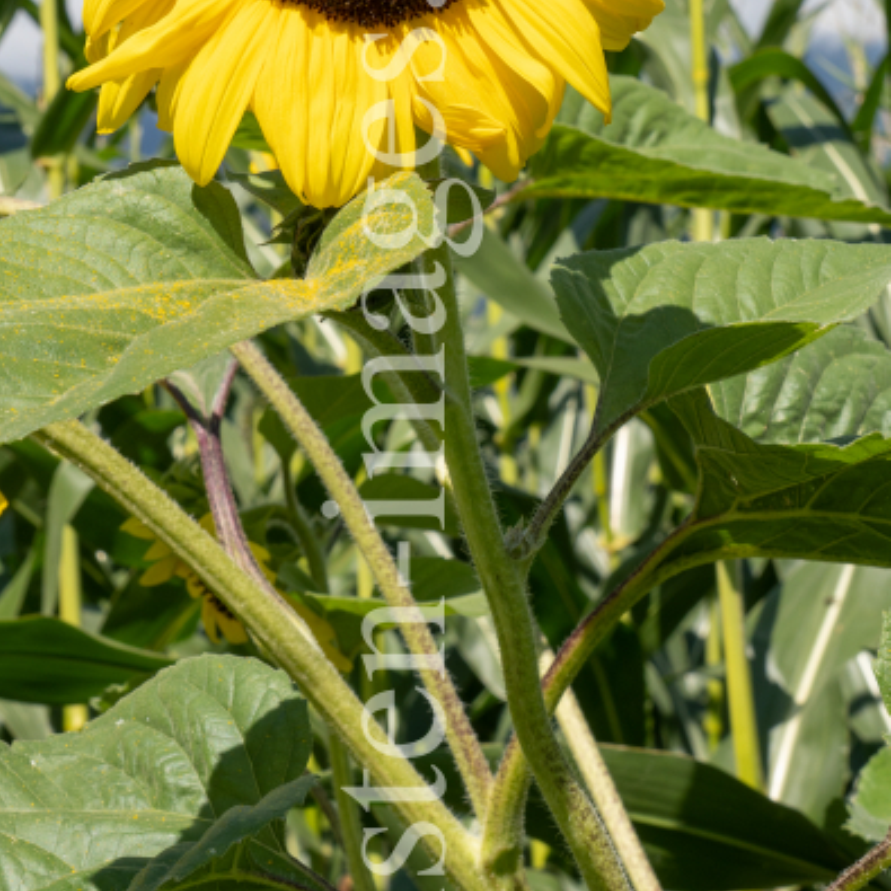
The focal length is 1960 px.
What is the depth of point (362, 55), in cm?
57.5
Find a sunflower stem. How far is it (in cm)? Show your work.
Pixel: (380, 567)
Edges: (249, 341), (488, 788)
Span in pixels = sqrt((488 - 249)**2 + (788 - 341)**2) = 507 px
Real span ~ 15.9 cm
Distance from the camera = focal length * real span / span in pixels = 1960 * 15.9 / 507 = 61.5 cm
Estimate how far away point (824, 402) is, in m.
0.649
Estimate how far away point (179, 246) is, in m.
0.533
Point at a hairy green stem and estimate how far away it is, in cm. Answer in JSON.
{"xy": [596, 837], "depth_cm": 55.2}
